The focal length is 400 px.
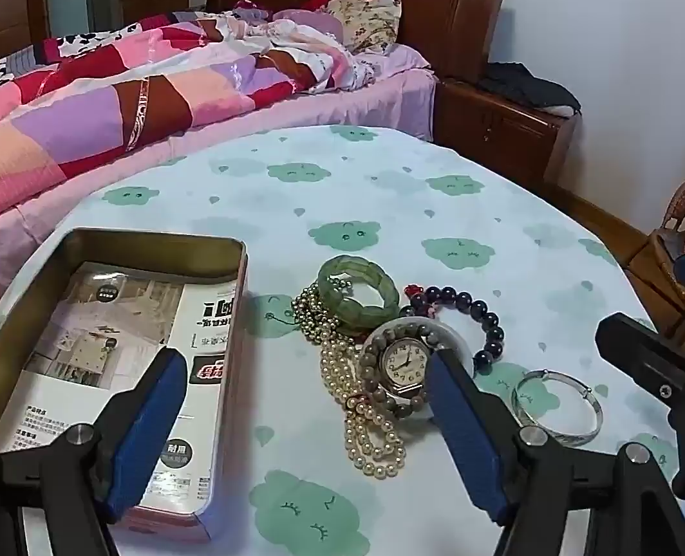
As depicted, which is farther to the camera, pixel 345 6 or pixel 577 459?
pixel 345 6

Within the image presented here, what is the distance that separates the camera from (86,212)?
0.338 m

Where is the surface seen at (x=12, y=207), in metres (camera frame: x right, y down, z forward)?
(-0.641, -0.127, 0.567)

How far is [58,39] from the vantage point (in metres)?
1.342

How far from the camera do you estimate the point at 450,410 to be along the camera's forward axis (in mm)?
98

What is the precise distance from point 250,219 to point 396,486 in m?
0.269

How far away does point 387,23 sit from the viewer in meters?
1.402

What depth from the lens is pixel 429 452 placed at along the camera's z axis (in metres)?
0.213

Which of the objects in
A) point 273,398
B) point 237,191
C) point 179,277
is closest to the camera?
point 273,398

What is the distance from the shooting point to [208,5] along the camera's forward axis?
2178 millimetres

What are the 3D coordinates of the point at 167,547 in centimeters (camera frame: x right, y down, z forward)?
(-8.2, 13.6, 14.9)

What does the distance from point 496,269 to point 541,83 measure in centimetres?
144.4

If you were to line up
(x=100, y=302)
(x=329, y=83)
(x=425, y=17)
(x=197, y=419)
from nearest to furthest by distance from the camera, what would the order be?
1. (x=197, y=419)
2. (x=100, y=302)
3. (x=329, y=83)
4. (x=425, y=17)

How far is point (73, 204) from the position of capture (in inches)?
25.35

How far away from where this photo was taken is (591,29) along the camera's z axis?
1141 mm

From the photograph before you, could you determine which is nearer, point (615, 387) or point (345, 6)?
point (615, 387)

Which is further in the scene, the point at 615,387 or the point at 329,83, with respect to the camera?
the point at 329,83

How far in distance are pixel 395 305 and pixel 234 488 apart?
16.6cm

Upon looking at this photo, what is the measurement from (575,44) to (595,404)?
1.649 metres

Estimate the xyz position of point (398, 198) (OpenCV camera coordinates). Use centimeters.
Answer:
(6.0, -8.3, 41.1)

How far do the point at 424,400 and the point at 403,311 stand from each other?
0.283ft

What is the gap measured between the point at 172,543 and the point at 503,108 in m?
1.518

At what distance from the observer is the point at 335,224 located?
14.68 inches
